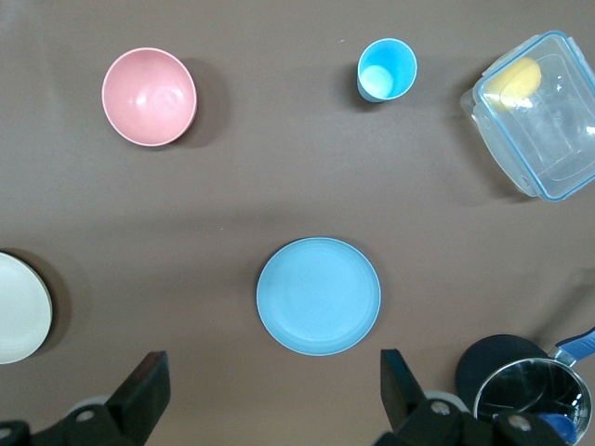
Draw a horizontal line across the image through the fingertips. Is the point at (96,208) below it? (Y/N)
N
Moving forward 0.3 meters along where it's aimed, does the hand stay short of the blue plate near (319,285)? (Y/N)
Y
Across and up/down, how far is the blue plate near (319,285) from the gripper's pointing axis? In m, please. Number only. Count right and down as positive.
(0.047, 0.090)
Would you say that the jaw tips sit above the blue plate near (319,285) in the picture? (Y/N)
N
